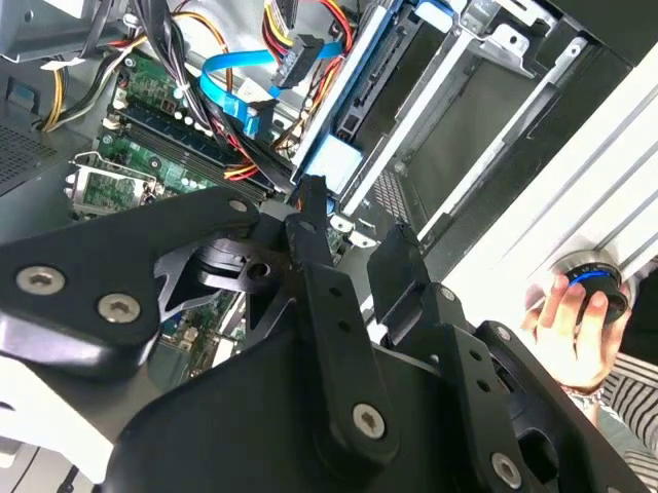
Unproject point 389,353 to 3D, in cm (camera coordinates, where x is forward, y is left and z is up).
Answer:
(8.8, -1.3, -2.4)

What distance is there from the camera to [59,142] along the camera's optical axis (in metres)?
0.341

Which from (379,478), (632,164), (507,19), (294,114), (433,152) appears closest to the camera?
(379,478)

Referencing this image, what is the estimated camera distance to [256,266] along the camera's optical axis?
0.111 metres

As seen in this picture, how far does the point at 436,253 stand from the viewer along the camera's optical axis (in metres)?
0.223

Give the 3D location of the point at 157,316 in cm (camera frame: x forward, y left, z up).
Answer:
(6.7, 2.8, -1.2)

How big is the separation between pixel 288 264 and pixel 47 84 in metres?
0.354

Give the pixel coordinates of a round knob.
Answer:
(594, 279)

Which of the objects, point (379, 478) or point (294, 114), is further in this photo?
point (294, 114)

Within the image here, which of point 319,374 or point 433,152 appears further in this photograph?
point 433,152

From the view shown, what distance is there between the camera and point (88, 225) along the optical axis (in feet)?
0.257

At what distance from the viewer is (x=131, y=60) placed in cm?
31.8

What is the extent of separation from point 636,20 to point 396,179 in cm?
20.2

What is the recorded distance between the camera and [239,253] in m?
0.112

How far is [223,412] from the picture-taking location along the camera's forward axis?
6.0cm

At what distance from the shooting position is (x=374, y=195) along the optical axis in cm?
28.9

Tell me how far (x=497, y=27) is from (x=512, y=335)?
14.0 cm

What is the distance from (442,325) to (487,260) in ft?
1.176
